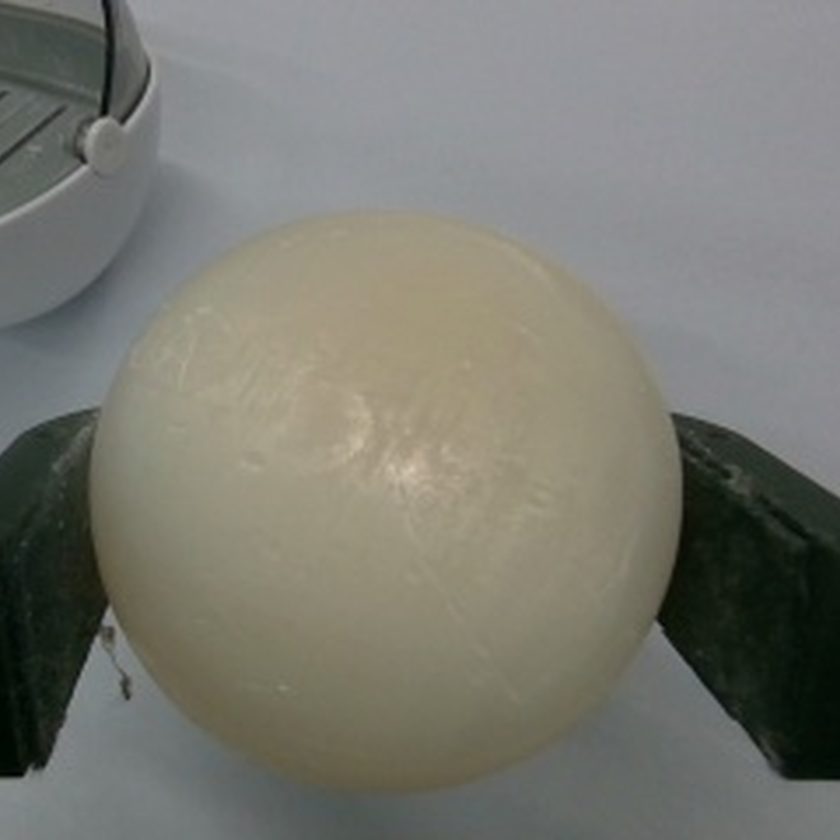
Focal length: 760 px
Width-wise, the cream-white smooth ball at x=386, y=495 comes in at 6 cm.
